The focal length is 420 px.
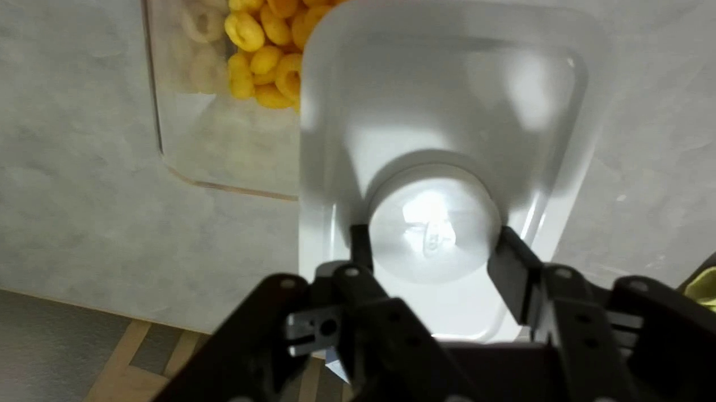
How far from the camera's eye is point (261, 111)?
0.391 m

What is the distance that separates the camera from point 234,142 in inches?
16.15

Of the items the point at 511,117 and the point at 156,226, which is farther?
the point at 156,226

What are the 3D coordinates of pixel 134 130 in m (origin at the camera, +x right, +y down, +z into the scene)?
(-0.218, -0.069, 0.408)

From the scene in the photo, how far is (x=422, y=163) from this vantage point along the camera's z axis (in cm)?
16.6

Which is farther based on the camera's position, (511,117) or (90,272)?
(90,272)

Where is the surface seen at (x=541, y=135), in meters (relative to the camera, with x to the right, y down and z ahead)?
(0.070, -0.025, 0.159)

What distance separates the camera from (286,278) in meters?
0.116

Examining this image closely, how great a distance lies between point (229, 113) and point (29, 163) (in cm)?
22.6

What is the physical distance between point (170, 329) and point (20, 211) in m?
0.240

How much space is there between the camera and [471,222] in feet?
0.545

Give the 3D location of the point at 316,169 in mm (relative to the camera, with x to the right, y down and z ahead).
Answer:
(-16, -12, 162)

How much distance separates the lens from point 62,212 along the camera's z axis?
1.535 feet

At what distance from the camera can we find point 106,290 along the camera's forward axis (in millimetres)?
539

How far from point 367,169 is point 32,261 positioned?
0.537 m

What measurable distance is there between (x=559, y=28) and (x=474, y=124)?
4.2 cm

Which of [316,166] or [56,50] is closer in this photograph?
[316,166]

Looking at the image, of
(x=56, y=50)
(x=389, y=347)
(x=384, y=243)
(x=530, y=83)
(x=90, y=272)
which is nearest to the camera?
(x=389, y=347)

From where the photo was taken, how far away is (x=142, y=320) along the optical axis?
1.893 ft

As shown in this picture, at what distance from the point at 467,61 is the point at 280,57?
20.7cm

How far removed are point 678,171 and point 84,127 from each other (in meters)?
0.584

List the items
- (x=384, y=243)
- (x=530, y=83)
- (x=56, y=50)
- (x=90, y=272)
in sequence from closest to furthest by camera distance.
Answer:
(x=530, y=83) → (x=384, y=243) → (x=56, y=50) → (x=90, y=272)

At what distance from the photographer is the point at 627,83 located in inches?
14.28
